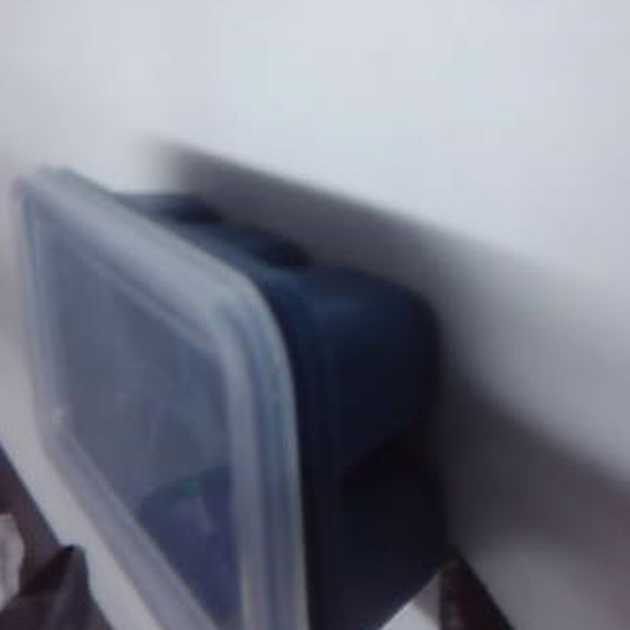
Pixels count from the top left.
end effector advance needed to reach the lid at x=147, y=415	4.8 cm
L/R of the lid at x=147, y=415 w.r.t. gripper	left
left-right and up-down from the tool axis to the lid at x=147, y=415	2.5 cm to the left, then 2.6 cm down
